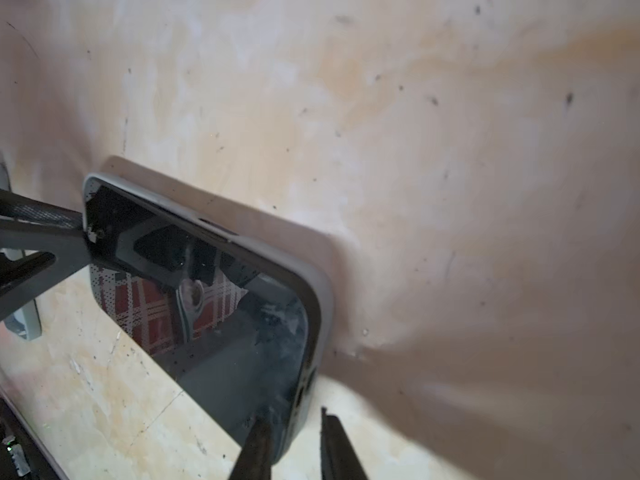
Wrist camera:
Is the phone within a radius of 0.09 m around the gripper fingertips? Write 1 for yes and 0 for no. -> 1
